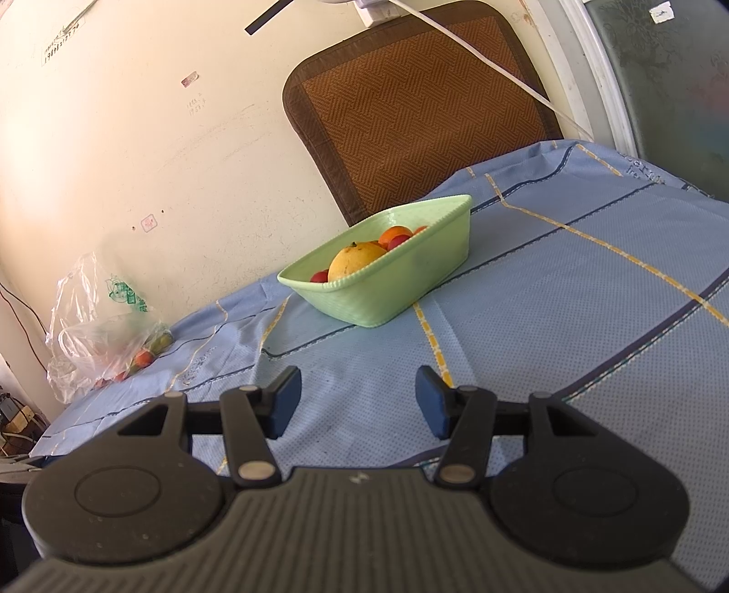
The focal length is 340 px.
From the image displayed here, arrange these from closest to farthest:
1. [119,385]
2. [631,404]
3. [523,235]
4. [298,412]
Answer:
[631,404]
[298,412]
[523,235]
[119,385]

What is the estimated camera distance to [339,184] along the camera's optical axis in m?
0.491

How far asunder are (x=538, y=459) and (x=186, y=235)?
606mm

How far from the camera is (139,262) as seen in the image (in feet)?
1.843

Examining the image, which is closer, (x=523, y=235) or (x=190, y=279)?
(x=523, y=235)

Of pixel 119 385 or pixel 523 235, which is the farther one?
pixel 119 385

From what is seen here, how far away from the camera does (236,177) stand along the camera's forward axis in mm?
503

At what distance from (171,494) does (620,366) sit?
0.595 ft

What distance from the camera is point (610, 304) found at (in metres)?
0.164

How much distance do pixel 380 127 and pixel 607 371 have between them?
1.422 feet

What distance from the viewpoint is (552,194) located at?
347mm

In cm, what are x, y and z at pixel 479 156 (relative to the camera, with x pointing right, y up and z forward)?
(18.7, 20.8, 46.6)

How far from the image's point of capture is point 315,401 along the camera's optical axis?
0.736 feet

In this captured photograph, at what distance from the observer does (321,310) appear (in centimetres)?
35.5

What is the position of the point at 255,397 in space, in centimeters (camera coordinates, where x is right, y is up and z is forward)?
(-2.9, -3.0, 9.3)

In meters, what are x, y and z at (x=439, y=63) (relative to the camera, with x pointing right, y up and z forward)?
(0.122, 0.336, 0.406)

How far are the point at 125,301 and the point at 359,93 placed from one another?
1.843 feet

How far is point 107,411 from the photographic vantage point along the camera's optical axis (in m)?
0.400

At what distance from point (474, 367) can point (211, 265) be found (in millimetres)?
510

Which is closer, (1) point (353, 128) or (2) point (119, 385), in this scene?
(1) point (353, 128)

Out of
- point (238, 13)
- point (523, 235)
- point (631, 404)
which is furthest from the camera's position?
point (238, 13)

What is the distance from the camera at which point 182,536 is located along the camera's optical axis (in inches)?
1.45

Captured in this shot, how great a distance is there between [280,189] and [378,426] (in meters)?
0.430
